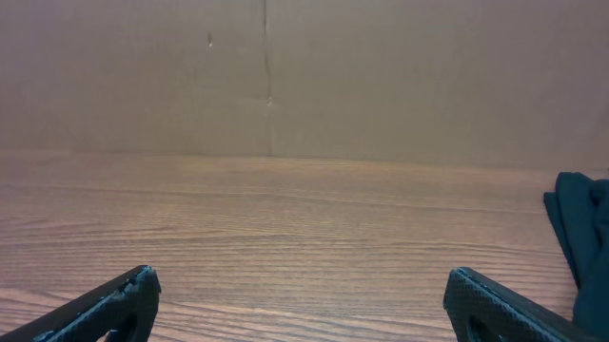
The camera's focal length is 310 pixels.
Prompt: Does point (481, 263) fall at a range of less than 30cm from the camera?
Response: no

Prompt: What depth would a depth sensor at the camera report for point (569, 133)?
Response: 57.1cm

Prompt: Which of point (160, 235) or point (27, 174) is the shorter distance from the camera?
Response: point (160, 235)

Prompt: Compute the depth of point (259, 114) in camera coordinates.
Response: 60.1cm

